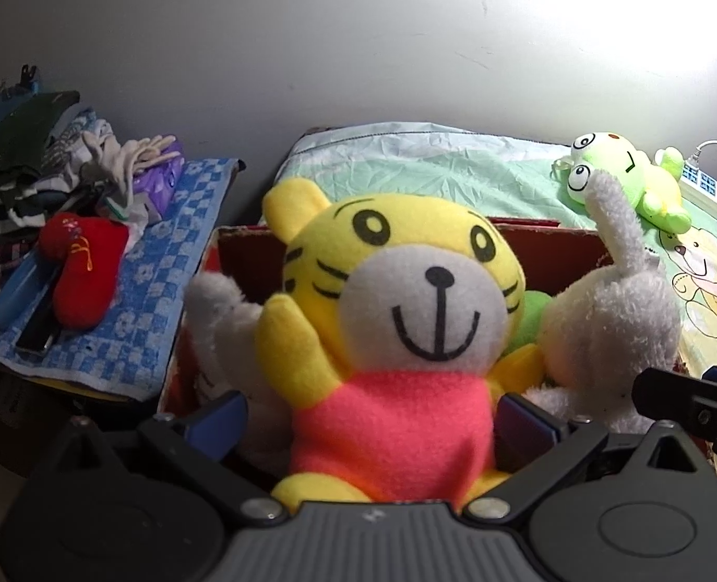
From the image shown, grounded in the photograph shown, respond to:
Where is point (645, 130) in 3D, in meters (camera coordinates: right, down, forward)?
(0.513, -0.297, 0.514)

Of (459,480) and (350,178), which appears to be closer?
(459,480)

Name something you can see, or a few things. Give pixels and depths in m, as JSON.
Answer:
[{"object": "red plush", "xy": [84, 267], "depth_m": 0.360}, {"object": "red cardboard box", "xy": [251, 252], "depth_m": 0.255}, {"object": "blue checked cloth", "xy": [157, 278], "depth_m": 0.417}, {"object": "yellow tiger plush", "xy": [407, 330], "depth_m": 0.147}]

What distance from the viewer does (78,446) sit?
0.239 feet

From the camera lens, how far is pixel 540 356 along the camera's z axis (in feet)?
0.55

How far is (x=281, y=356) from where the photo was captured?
0.14 m

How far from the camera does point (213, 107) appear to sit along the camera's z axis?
588 millimetres

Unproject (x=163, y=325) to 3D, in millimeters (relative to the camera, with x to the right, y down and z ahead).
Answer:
(-209, 36, 376)

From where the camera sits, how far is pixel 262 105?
1.922 feet

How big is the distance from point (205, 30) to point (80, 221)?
351 mm

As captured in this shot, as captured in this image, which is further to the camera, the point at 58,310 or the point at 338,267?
the point at 58,310

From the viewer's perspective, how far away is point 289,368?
0.463ft

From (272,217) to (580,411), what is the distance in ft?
0.55

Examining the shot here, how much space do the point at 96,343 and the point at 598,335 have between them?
454mm

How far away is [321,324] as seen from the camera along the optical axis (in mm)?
152

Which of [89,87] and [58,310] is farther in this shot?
[89,87]

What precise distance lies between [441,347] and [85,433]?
0.13 metres

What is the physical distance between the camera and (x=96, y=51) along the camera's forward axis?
1.580ft
